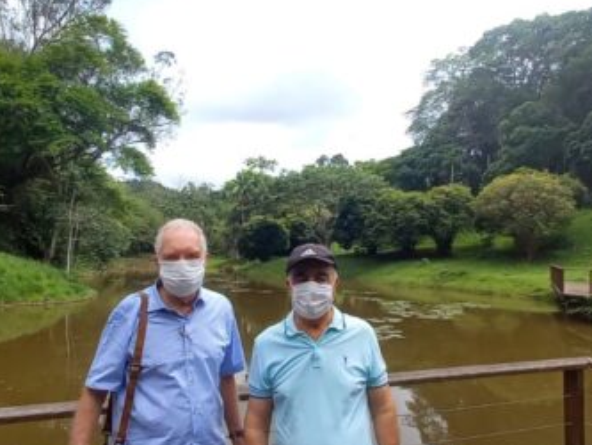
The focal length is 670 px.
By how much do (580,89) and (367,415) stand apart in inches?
1714

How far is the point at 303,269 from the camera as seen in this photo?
2.01 m

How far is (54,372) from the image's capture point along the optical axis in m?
10.5

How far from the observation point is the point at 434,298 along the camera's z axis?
23553mm

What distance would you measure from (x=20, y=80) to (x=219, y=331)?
2350cm

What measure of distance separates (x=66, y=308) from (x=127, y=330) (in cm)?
1909

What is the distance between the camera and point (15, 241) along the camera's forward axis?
1046 inches

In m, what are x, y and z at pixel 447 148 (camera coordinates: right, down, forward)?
(10.33, -5.02, 46.01)

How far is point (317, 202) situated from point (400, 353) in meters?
29.2

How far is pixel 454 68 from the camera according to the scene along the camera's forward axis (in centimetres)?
5723

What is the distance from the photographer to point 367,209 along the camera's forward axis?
36586 millimetres

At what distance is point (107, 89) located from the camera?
86.7 feet

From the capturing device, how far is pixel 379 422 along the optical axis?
1.96 m

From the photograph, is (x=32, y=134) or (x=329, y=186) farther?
(x=329, y=186)

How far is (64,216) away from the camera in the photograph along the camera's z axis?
85.0 feet

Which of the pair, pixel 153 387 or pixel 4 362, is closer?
pixel 153 387

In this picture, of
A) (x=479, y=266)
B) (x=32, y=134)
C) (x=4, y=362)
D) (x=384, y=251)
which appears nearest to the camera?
(x=4, y=362)

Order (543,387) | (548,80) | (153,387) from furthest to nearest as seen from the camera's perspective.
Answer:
(548,80)
(543,387)
(153,387)

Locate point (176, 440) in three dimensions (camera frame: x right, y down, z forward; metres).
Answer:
(-0.33, 0.60, 1.84)

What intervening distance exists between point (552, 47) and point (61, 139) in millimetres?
37479

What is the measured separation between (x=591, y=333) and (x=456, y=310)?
4.91m

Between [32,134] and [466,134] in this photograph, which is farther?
[466,134]

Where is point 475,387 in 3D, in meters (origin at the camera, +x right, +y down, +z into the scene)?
(2.60, 2.38, 9.66)
